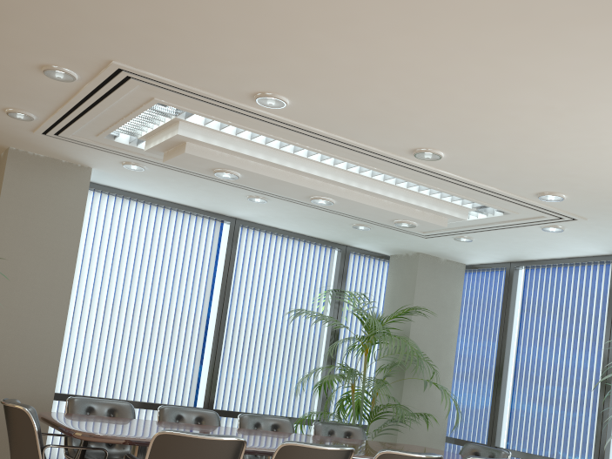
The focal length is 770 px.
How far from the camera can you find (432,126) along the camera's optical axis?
16.9 feet

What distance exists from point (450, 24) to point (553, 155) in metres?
1.99

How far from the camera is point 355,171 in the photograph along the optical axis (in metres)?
6.50

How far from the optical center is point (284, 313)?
9.54 meters

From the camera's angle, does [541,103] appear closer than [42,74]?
Yes

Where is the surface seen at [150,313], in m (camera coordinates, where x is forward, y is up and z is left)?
(8.57, -0.94, 1.75)

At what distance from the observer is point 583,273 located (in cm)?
877

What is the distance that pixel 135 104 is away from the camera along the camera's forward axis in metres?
5.53

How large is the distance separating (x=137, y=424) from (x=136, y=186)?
3.05 meters

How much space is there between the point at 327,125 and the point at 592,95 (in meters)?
1.80

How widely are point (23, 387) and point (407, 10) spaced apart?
5241 mm

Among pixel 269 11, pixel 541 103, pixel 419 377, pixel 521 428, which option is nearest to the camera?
pixel 269 11

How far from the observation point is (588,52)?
383cm

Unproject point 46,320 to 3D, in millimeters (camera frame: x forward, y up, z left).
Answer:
(7235, -871, 2473)

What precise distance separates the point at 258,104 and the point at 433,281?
17.2 feet

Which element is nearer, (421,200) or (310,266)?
(421,200)

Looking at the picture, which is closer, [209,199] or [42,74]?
[42,74]

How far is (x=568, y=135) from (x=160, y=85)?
262 cm

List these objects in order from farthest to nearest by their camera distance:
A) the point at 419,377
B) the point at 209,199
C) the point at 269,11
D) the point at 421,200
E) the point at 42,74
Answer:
1. the point at 419,377
2. the point at 209,199
3. the point at 421,200
4. the point at 42,74
5. the point at 269,11

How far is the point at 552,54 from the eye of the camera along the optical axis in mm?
3901

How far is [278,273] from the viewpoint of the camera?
31.3ft

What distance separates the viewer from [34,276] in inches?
284

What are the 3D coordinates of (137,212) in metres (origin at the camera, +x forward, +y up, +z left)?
(8.60, 0.19, 1.89)
